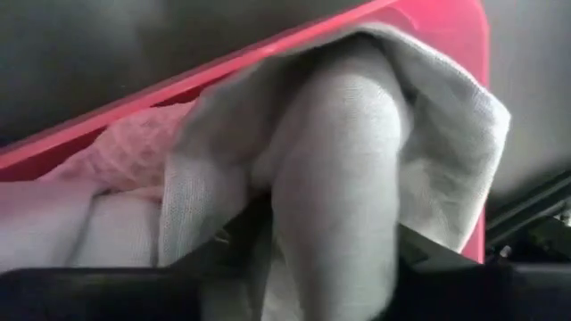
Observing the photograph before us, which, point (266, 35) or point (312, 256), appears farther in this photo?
point (266, 35)

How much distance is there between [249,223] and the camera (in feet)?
0.257

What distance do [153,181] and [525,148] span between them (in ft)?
0.762

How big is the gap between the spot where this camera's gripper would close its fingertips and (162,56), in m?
0.082

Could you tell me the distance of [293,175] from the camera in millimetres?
71

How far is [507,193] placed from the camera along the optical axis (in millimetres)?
210

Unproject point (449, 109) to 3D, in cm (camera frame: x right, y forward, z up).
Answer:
(4.2, 7.4, 1.2)

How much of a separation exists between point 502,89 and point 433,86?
5.44 inches

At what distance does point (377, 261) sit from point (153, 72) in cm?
10.5

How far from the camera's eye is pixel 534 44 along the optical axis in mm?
165

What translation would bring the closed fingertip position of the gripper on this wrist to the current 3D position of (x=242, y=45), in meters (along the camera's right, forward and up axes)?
(-0.028, 0.011, 0.065)

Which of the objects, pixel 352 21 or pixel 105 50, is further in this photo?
pixel 105 50

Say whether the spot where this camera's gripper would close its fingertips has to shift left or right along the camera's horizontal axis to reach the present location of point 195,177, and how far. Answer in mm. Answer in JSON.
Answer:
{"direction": "left", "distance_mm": 36}

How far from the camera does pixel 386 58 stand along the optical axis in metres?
0.073

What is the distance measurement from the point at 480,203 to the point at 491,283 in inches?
2.21

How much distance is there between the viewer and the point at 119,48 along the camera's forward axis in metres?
0.108

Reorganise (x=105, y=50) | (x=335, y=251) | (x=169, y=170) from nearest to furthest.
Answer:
(x=335, y=251)
(x=169, y=170)
(x=105, y=50)

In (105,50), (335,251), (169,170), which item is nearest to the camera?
(335,251)

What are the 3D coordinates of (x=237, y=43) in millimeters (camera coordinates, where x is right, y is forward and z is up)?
(-19, 119, 47)

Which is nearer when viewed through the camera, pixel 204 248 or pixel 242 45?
pixel 204 248

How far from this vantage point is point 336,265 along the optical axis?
0.062 m

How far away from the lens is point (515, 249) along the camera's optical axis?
20.9cm

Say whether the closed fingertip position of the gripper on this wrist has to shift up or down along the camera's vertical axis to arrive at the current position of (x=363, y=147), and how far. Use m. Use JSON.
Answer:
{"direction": "up", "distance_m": 0.021}

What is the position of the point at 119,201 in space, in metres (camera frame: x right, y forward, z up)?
(-0.054, 0.094, -0.014)

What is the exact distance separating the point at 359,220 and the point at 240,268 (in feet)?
0.089

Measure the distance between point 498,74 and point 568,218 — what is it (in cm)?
12.5

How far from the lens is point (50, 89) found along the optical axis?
0.350ft
